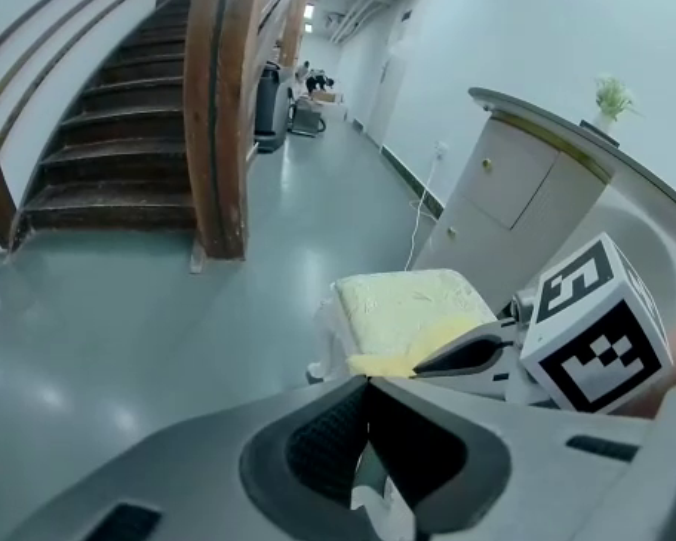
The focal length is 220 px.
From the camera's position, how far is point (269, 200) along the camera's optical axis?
123.6 cm

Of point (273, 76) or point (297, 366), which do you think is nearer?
point (297, 366)

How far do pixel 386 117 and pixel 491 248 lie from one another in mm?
2639

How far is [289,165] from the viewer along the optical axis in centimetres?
166.9

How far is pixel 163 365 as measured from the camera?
54.4 cm

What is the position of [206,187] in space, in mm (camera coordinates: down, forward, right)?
(-260, 643, -420)

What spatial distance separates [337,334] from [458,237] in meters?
0.491

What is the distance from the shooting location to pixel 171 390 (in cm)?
50.4

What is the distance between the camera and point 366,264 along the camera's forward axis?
1012 mm

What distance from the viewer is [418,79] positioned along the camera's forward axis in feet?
5.517

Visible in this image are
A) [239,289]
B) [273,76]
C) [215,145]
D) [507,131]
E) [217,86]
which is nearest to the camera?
[507,131]

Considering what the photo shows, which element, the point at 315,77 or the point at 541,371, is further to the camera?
the point at 315,77

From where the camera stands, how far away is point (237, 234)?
0.791 meters

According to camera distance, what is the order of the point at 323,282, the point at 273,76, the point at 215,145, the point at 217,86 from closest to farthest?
the point at 217,86, the point at 215,145, the point at 323,282, the point at 273,76

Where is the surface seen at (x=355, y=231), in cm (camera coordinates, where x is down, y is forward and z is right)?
(-20.8, 118.3, 9.0)

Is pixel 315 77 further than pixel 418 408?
Yes

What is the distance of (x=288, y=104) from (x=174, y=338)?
82.26 inches

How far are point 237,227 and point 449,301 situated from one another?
2.384ft

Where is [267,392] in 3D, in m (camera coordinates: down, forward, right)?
(0.332, 0.564, -0.198)

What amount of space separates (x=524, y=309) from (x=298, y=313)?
0.702 m

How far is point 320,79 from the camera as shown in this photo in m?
4.287

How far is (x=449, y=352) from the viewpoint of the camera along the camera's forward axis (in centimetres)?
19.0

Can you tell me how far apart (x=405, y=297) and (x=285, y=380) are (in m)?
0.469
